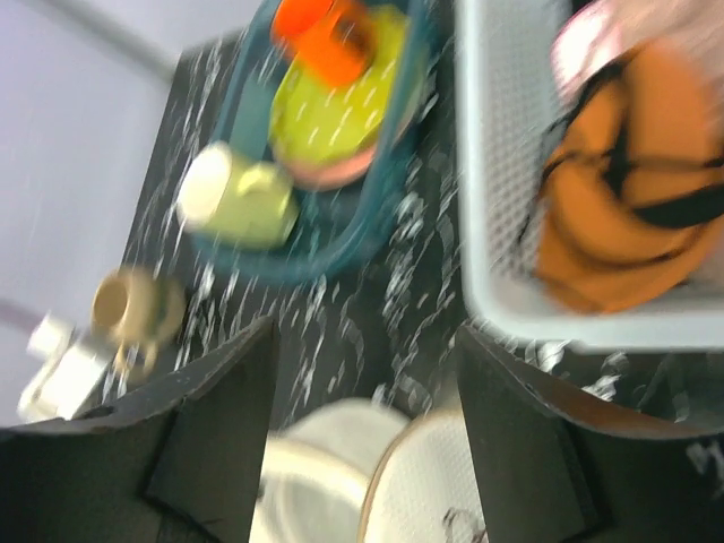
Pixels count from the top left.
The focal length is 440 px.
1. Determine how far the end effector tips are from the basket at (499, 170). (Unit: centimeters)
The basket at (499, 170) is 21 centimetres away.
